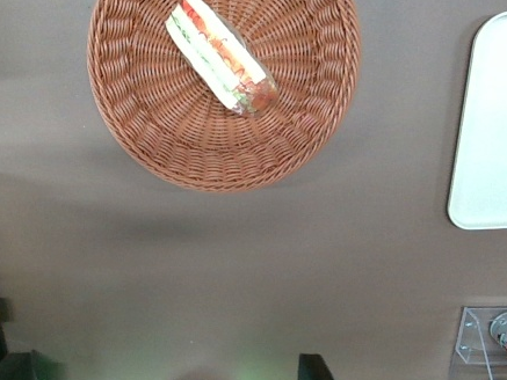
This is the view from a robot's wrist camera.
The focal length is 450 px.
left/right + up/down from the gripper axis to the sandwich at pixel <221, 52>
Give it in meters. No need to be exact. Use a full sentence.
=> Aligning the claw with the sandwich at pixel <221, 52> in the end effector's frame takes 0.03 meters right and 0.16 meters up.
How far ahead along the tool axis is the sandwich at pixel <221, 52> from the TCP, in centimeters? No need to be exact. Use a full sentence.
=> To be level with the sandwich at pixel <221, 52>, the gripper must still advance 31 centimeters.
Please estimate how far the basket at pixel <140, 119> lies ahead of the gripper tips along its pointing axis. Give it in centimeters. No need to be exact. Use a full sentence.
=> The along-axis distance from the fingertips to the basket at pixel <140, 119> works out to 40 centimeters.
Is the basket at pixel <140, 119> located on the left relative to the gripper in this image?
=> yes
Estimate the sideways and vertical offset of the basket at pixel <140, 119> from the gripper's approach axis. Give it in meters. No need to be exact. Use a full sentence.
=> The in-plane displacement from the gripper axis to the basket at pixel <140, 119> amounts to 0.06 meters left and 0.10 meters up.
